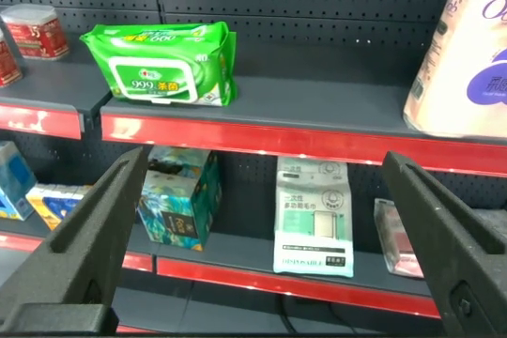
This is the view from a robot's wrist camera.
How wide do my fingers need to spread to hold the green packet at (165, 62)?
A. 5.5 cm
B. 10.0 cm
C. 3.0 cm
B
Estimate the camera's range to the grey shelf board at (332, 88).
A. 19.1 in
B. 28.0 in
A
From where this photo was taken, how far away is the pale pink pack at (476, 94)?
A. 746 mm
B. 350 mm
B
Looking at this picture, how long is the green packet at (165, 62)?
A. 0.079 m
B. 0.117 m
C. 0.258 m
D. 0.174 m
D
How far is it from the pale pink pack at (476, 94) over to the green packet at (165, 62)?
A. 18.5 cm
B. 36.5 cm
B
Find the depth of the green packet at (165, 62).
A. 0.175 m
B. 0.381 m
B
